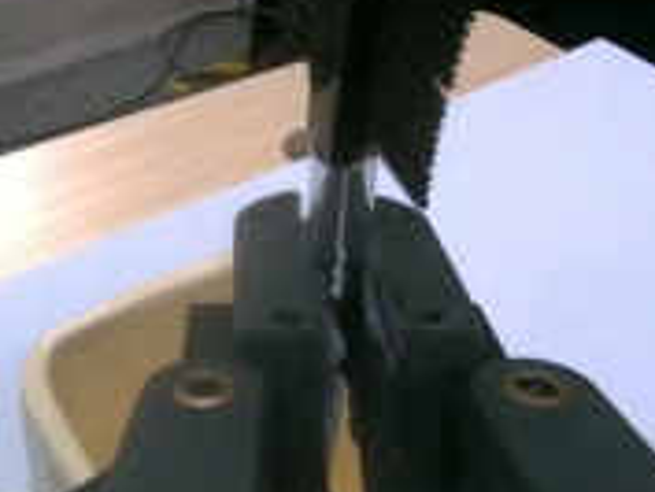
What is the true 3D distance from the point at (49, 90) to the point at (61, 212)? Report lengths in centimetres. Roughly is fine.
130
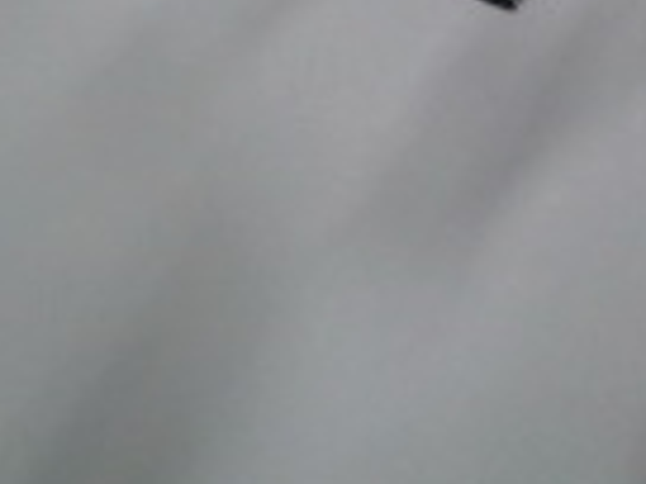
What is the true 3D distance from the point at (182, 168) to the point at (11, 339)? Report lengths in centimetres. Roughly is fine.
4
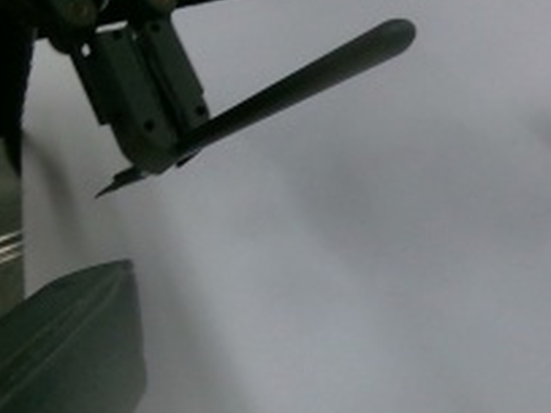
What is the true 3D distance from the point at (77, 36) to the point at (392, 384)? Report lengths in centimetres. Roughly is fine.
15
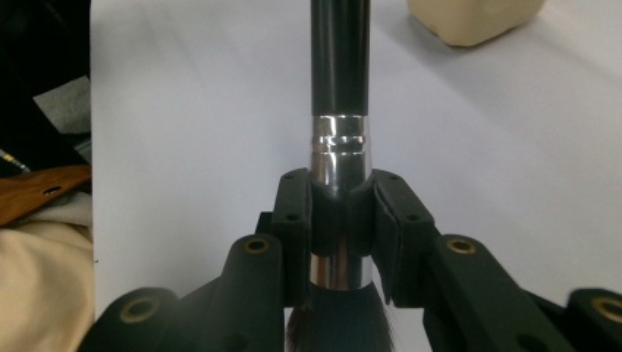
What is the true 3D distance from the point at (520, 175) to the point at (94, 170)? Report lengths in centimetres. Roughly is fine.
31
